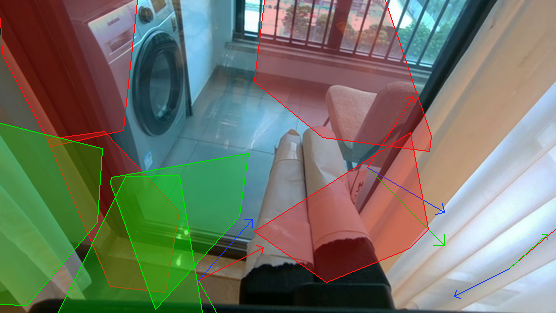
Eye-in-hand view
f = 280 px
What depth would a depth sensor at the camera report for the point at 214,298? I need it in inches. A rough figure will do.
roughly 44 inches

